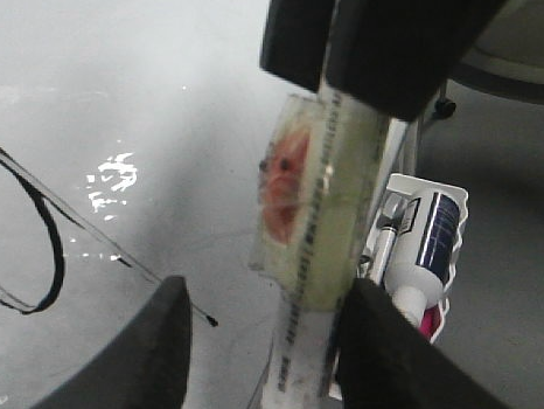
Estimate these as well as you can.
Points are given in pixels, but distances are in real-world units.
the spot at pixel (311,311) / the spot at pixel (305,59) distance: 2.1 inches
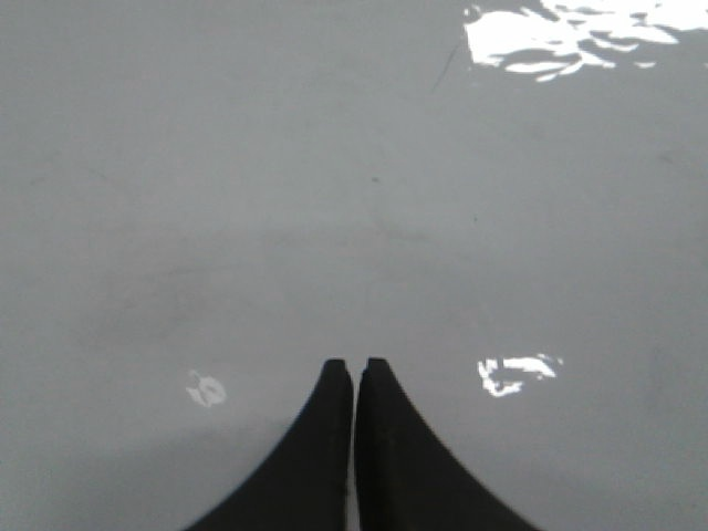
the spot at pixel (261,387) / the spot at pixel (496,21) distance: 4.8 inches
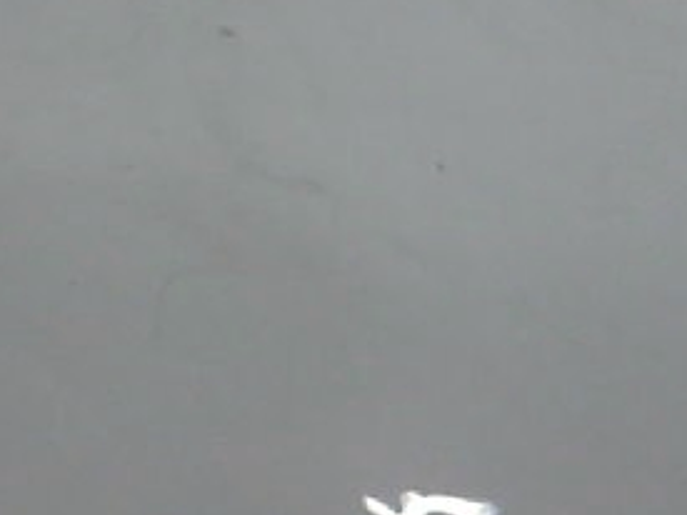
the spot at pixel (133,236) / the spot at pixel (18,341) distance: 0.7 inches
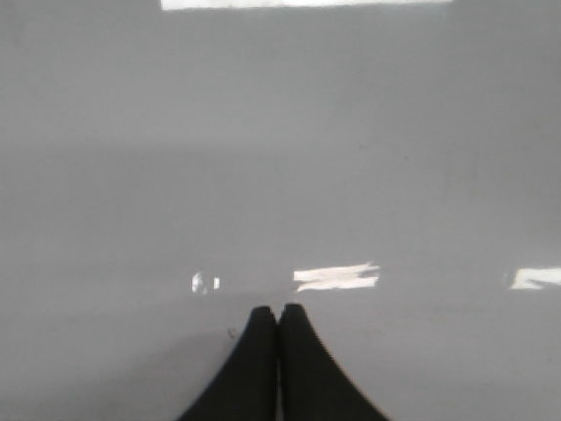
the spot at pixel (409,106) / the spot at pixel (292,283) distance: 2.6 inches
